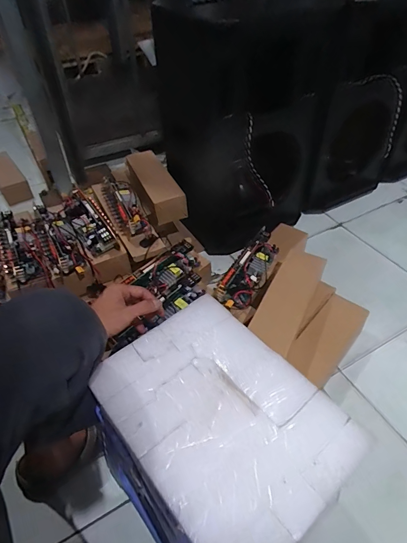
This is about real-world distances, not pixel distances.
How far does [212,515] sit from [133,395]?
0.154 m

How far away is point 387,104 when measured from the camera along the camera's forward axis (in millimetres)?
1010

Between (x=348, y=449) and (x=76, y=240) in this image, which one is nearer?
(x=348, y=449)

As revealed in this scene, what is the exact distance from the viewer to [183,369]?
1.505 ft

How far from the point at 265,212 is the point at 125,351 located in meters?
0.764

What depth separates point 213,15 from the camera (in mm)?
929

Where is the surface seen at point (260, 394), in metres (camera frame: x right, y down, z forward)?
(0.070, 0.150, 0.428)

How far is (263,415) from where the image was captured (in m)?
0.411

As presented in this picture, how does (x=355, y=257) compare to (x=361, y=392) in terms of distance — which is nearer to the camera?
(x=361, y=392)

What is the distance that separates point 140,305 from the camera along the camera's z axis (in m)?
0.502

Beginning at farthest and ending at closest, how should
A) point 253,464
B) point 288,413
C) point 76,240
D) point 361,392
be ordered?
point 76,240
point 361,392
point 288,413
point 253,464

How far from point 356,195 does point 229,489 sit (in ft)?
3.709

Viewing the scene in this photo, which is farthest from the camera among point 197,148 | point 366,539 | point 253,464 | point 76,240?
point 197,148

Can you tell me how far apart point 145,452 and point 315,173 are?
37.73 inches

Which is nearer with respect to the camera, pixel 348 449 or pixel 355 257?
pixel 348 449

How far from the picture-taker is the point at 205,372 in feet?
1.486

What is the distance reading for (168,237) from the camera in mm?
1044

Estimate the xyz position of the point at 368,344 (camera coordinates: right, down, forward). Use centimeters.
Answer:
(39.6, 17.6, 83.5)

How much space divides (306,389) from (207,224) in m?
0.771

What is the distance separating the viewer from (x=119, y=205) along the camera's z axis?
897mm

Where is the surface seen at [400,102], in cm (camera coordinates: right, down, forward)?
(57.4, -49.3, 101.7)

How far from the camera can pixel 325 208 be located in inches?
46.87

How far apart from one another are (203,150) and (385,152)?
597 millimetres
